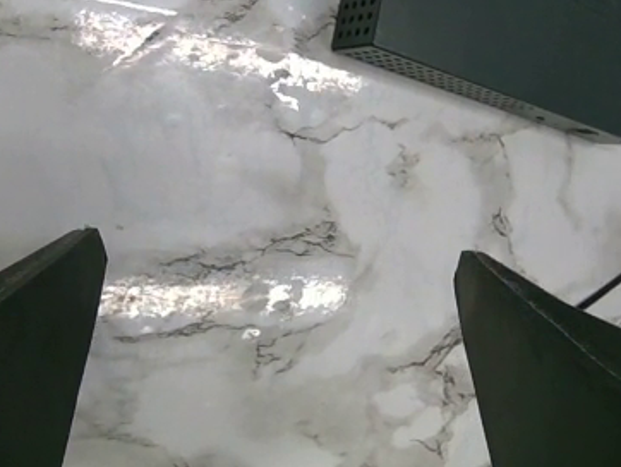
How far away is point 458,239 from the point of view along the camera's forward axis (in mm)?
281

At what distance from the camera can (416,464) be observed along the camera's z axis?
28.9cm

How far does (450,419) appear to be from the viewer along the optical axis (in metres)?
0.29

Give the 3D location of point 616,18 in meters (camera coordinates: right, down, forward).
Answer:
(0.127, -0.090, 0.274)

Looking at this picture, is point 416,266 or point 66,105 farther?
point 416,266

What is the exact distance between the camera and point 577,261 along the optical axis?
12.78 inches

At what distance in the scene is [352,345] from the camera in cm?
26.1

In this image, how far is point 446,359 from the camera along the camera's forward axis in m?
0.29

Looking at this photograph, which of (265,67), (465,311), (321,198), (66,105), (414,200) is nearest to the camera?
(465,311)

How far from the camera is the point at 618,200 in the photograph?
1.098 ft

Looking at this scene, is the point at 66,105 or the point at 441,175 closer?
the point at 66,105

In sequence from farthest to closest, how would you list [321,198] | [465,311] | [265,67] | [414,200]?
[414,200] > [321,198] > [265,67] > [465,311]

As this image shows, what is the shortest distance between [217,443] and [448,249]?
0.389ft

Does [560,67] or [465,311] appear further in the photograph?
[560,67]

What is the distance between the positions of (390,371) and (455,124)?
102mm

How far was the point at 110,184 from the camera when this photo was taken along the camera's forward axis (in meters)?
0.20

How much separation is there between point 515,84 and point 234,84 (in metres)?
0.11

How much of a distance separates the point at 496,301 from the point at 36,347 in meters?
0.08

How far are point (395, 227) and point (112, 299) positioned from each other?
0.11m

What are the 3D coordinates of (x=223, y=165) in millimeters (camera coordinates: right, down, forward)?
(-29, -22, 220)

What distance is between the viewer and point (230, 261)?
227mm

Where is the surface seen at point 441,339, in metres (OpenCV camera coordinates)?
(0.055, 0.044, 0.285)

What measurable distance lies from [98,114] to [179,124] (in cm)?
2.5
